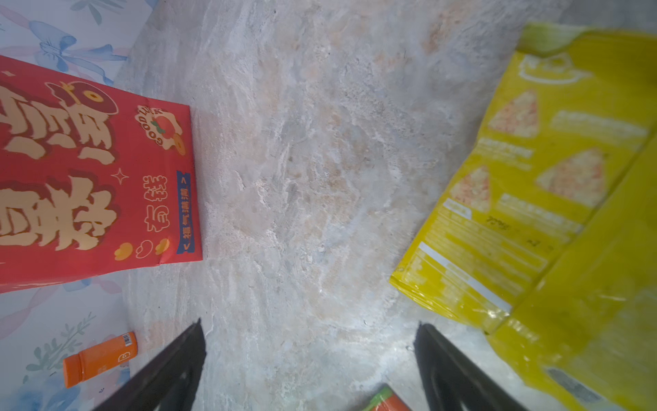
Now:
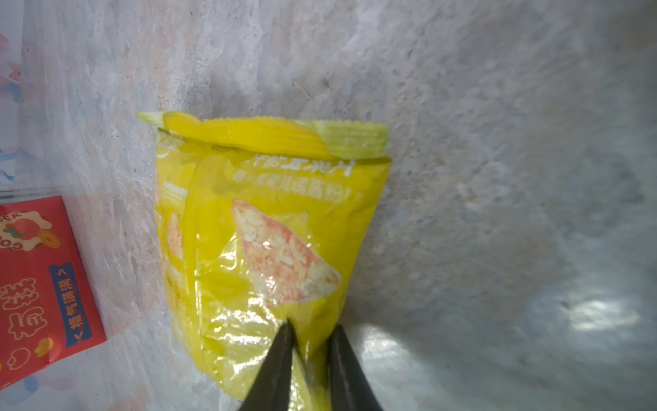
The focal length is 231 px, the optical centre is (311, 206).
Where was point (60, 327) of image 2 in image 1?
[176, 233]
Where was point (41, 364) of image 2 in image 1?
[154, 262]
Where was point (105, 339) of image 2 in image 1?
[201, 258]
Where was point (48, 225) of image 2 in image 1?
[180, 131]
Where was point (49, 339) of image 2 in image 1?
[167, 241]
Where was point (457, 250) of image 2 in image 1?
out of view
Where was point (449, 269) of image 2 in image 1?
out of view
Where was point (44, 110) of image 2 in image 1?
[200, 15]
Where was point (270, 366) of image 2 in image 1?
moved
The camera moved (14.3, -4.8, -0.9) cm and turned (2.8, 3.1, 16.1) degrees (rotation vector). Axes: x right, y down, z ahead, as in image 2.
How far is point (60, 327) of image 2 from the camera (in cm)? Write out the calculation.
In image 1: (176, 233)
Lens distortion: small
With the camera's turn undone = (176, 233) rotated by (-2.8, -3.1, -16.1) degrees = (172, 285)
Disparity in x = 172 − 60 = 112 px
Pixels from centre = 172 − 311 = -139 px
Depth = (focal length × move right − pixels from centre × move ahead) / disparity = (231 × 14.3 − (-139) × (-0.9)) / 112 = (3303.3 − 125.1) / 112 = 3178.2 / 112 = 28.4 cm
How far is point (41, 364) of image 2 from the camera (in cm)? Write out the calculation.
In image 1: (154, 262)
Lens distortion: small, but non-square pixels can throw off triangulation
Depth by eye ≈ 27.0 cm
